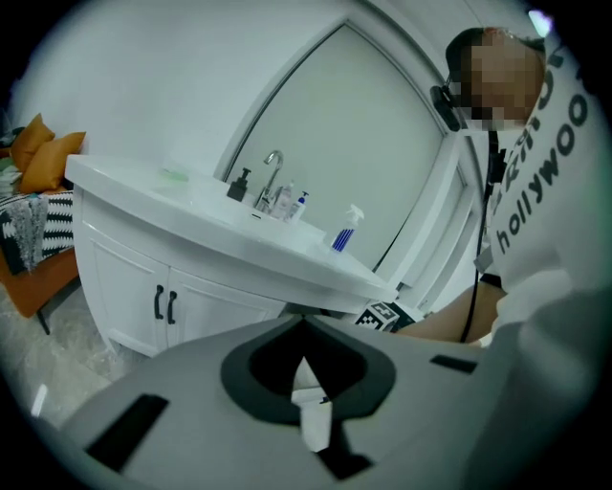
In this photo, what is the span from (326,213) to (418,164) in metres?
1.12

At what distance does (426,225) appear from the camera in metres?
1.18

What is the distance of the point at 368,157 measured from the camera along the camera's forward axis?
94.0 centimetres

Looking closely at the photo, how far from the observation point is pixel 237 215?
514 millimetres

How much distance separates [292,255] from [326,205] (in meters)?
0.81

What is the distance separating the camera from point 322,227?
106.0cm

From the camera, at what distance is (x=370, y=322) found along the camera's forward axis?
0.27m

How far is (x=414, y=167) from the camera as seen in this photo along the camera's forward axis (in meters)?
1.09

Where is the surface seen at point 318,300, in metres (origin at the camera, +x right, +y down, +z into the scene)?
(0.041, 0.159, 0.392)

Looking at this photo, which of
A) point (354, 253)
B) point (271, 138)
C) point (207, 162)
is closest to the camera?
point (207, 162)

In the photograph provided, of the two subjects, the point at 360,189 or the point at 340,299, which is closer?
the point at 340,299

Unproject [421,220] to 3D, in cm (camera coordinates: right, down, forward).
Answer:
(115.0, -24.0, 118.9)

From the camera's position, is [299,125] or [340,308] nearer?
[340,308]

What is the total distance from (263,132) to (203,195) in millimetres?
535

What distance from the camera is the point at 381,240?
130.6cm

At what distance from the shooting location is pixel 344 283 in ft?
1.12

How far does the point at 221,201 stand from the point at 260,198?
0.551ft

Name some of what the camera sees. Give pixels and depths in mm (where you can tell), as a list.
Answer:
- black pump bottle (237, 186): 543 mm
- white cabinet (123, 278)
- orange seat (43, 278)
- arched mirror (355, 143)
- blue-and-white spray bottle (347, 232): 690 mm
